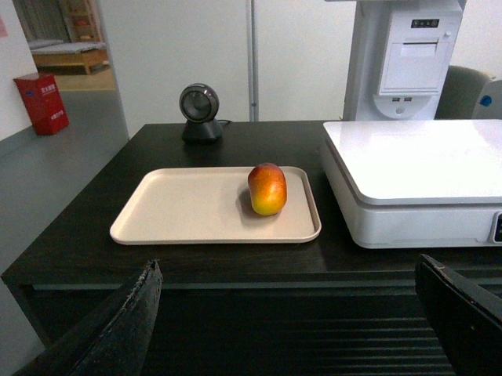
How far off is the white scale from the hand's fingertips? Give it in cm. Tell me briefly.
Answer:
My estimate: 31.7cm.
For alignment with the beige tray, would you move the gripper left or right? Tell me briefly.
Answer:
Confirmed: left.
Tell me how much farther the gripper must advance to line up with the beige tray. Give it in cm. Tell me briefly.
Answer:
About 36.2cm along the axis.
